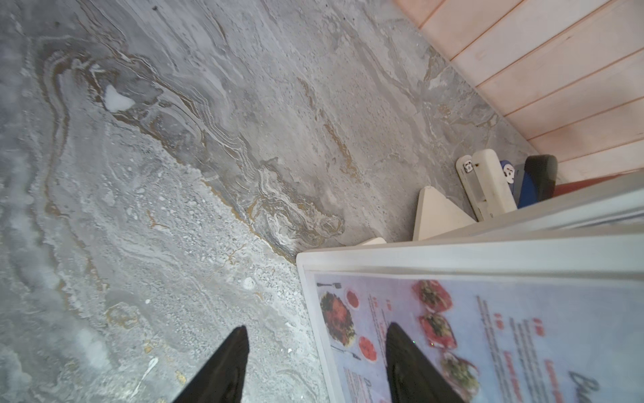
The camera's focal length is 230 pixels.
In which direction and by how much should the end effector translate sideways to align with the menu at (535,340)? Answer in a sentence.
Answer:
The lateral shift required before the jaws line up with the menu at (535,340) is 8.9 cm to the right.
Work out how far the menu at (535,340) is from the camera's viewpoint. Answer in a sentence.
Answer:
The menu at (535,340) lies at roughly 9.1 cm from the camera.
